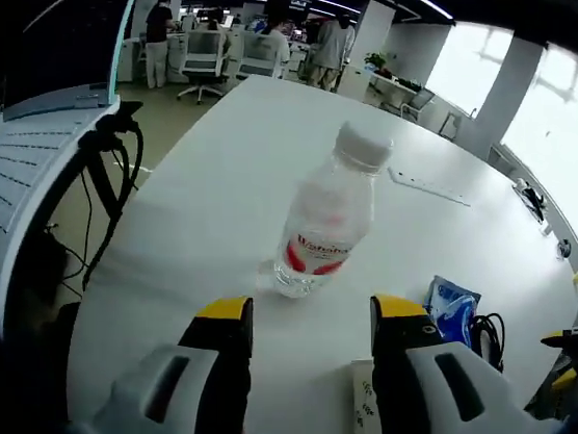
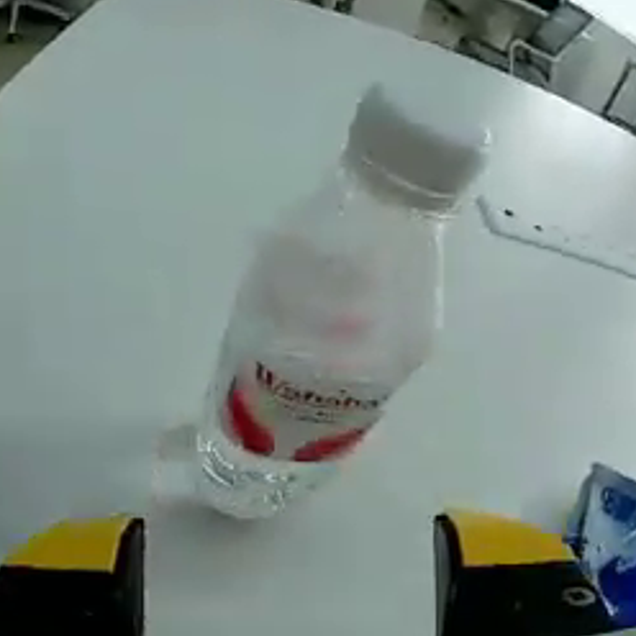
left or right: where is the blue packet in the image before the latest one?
right
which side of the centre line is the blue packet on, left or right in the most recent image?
right
